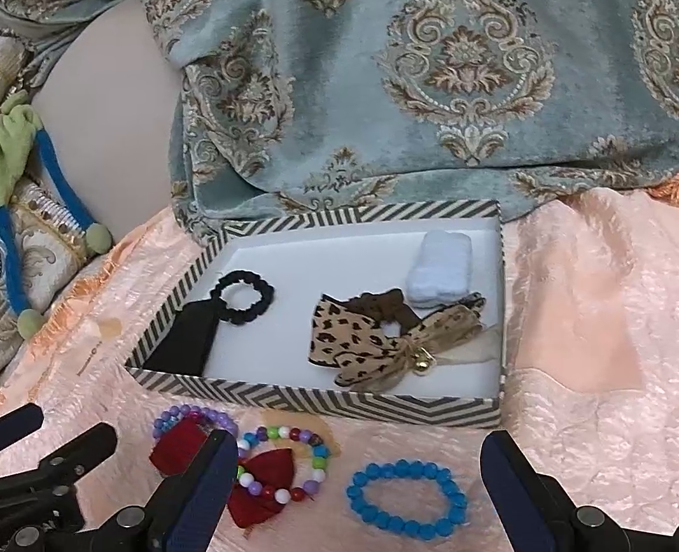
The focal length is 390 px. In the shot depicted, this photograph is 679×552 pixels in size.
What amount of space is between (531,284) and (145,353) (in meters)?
0.36

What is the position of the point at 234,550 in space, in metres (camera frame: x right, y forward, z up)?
(-0.069, 0.198, -0.170)

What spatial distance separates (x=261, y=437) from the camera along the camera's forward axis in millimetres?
264

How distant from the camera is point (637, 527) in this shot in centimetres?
13.3

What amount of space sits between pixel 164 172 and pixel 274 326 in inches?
19.88

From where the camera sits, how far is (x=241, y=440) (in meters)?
0.26

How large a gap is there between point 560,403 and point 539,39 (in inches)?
15.52

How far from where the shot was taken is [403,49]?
1.386ft

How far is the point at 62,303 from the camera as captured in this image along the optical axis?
21.59 inches

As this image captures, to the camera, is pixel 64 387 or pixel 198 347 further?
pixel 64 387

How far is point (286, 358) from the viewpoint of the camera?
0.33 meters

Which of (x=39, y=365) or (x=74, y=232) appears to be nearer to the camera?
(x=39, y=365)

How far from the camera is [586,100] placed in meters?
0.35

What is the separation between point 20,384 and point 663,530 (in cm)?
78.8

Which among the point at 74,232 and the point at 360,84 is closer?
the point at 360,84

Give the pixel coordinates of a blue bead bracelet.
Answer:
[406,498]

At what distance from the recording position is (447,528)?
0.568 ft

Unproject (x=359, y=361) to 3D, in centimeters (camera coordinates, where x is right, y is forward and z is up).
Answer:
(1.3, 25.5, -5.6)

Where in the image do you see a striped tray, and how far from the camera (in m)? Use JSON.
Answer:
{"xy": [324, 402], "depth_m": 0.250}
